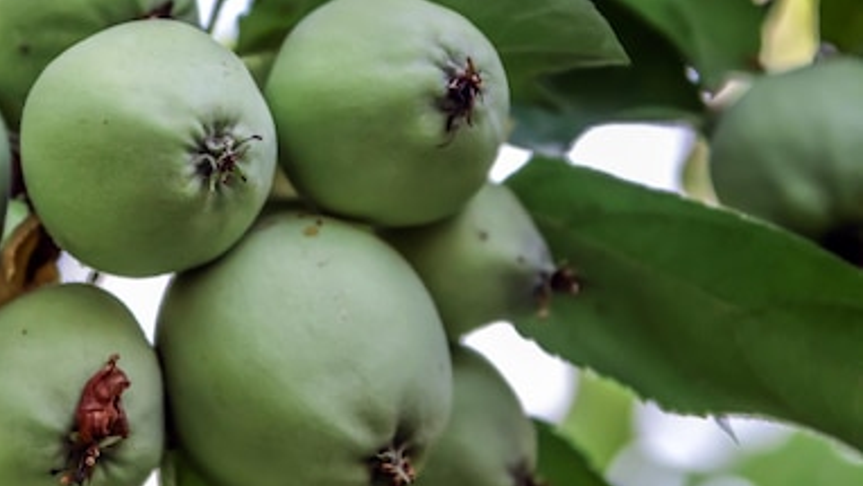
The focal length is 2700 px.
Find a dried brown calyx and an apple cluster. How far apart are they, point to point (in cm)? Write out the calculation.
Dried brown calyx: pixel (96, 426), depth: about 37.4 cm
Apple cluster: pixel (154, 188), depth: about 37.5 cm
Difference in the image plane: about 3.4 cm
Depth difference = 37.5 - 37.4 = 0.1 cm
Straight-line distance = sqrt(difference in the image plane^2 + depth difference^2) = sqrt(3.4^2 + 0.1^2) = 3.4 cm
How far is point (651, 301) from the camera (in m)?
0.437
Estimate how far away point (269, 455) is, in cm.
38.4
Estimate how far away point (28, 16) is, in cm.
40.3
